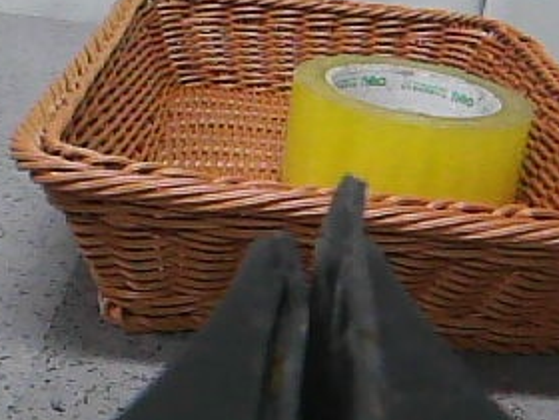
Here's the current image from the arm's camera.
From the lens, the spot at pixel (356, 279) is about 104 mm away.
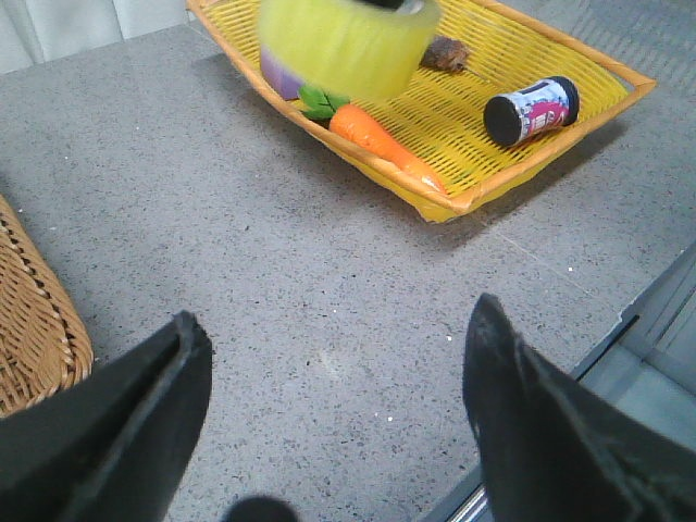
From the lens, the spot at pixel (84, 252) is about 411 mm away.
